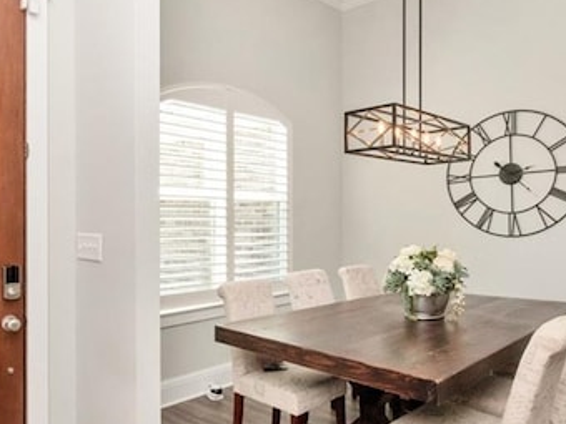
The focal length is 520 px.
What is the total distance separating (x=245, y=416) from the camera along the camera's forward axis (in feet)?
11.8

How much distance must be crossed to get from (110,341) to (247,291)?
1134mm

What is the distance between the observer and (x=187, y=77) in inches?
153

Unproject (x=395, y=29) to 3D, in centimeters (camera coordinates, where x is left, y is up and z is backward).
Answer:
(-107, 177, -503)

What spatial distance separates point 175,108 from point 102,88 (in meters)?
1.70

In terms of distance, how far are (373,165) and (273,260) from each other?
1402mm

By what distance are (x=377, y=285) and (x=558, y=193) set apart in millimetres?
1545

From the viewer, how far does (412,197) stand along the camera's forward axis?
4.92m

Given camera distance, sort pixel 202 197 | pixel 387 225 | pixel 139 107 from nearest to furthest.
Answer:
pixel 139 107 < pixel 202 197 < pixel 387 225

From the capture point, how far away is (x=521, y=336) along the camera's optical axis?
2.67 m

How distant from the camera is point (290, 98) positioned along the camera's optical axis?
485cm

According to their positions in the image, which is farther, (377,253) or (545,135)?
(377,253)

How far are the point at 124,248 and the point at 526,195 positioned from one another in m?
3.44

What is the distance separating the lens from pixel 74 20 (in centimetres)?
231

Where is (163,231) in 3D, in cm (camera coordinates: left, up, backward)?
(90, -15, -380)

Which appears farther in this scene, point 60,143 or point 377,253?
point 377,253

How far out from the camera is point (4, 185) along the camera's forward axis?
207 cm

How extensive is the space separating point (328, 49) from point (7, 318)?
4166 millimetres

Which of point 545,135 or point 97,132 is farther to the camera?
point 545,135

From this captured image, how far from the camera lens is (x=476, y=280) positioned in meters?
4.56

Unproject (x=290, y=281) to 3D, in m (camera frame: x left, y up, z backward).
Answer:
(-0.04, -0.49, -3.65)

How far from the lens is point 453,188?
4.66 metres

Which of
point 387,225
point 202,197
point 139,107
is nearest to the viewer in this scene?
point 139,107
